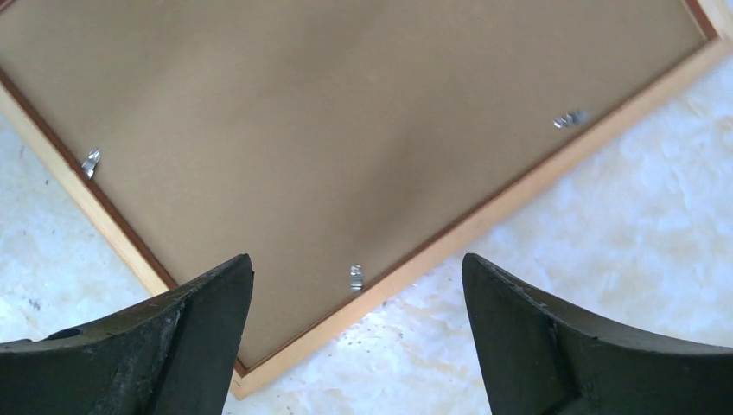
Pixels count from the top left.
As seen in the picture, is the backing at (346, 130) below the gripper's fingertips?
No.
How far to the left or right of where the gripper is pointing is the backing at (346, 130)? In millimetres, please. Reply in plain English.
Just about 11 millimeters to the left.
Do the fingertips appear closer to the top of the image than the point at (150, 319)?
Yes.
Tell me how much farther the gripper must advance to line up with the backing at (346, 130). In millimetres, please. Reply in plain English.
The backing at (346, 130): 138 millimeters.
